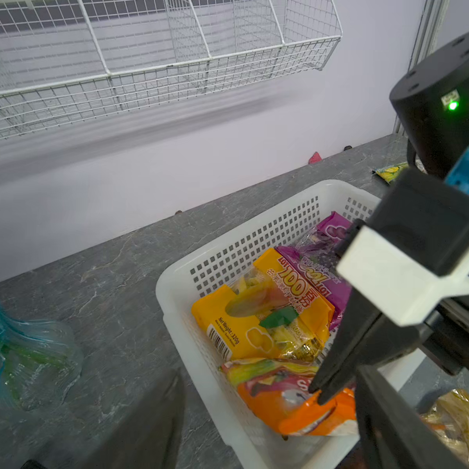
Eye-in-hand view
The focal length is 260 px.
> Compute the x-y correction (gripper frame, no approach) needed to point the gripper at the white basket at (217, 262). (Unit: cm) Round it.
left 7 cm, then down 12 cm
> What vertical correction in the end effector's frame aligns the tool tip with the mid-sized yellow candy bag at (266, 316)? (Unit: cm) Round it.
down 15 cm
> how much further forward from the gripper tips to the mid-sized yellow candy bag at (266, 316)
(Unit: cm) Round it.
approx. 19 cm
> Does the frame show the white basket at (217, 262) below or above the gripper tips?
above
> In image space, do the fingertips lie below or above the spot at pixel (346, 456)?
above
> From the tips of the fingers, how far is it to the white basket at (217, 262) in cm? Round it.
approx. 30 cm
